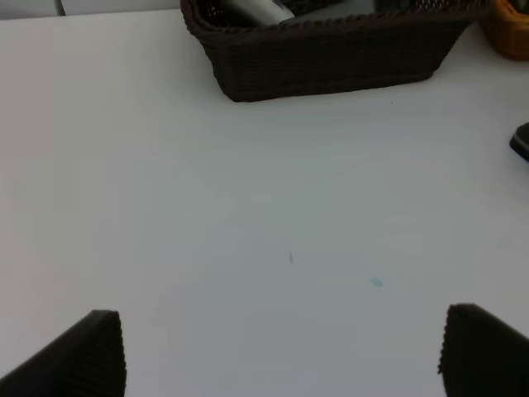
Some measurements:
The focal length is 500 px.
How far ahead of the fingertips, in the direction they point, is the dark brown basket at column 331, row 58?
41.7 cm ahead.
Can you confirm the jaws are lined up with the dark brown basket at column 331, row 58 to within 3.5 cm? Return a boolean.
False
